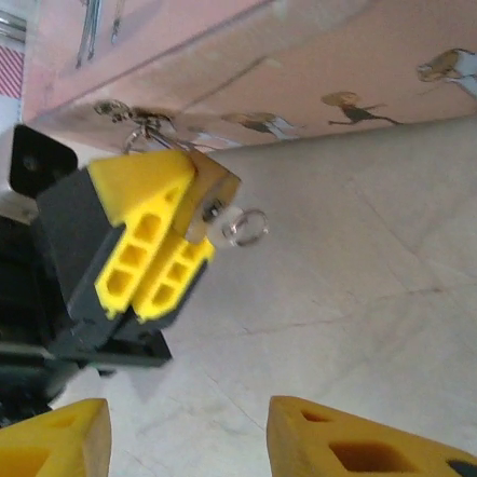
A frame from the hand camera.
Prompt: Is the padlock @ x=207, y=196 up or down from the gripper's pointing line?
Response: up

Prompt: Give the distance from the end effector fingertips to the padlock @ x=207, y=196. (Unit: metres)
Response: 0.083

